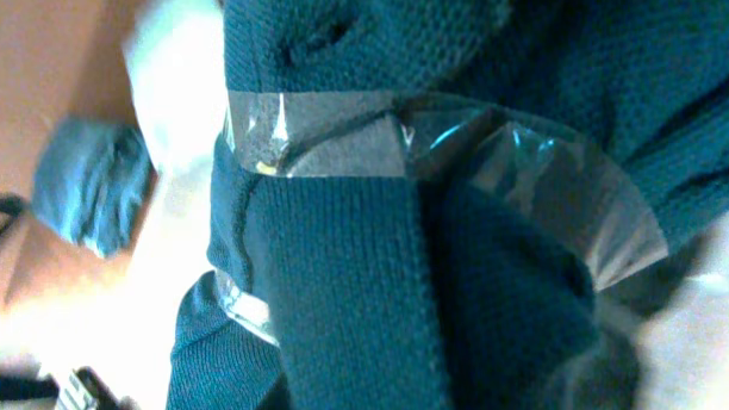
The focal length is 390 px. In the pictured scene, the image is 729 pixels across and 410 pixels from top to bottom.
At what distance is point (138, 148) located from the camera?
557 mm

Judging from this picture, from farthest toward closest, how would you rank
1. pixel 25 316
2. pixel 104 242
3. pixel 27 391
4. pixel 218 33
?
pixel 25 316
pixel 27 391
pixel 104 242
pixel 218 33

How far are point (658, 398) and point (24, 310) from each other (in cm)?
94.0

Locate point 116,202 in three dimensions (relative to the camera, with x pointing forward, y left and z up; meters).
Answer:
(0.554, 0.361, 0.004)

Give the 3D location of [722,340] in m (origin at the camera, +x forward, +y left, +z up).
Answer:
(0.236, -0.217, -0.082)

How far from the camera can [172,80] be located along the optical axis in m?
0.512

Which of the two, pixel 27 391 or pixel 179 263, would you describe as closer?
pixel 179 263

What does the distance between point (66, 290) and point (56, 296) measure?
33 mm

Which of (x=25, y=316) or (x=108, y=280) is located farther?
(x=25, y=316)

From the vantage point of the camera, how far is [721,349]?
236 mm

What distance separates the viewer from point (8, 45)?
0.661m

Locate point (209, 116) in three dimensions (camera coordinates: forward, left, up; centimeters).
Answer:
(47.5, 19.3, 11.0)

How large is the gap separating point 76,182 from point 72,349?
0.890 feet

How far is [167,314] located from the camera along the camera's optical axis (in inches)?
19.68

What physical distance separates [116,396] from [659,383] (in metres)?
0.619

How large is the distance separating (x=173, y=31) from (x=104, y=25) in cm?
34.6

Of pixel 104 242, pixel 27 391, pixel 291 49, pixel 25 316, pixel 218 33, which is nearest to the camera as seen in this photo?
pixel 291 49

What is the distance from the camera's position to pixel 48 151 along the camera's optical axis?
0.620 meters

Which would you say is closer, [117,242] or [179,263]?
[179,263]

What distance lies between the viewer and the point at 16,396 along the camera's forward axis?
1.916 ft

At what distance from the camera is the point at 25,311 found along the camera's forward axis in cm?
70.4

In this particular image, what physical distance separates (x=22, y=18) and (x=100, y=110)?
0.636 feet

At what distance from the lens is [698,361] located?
0.240m
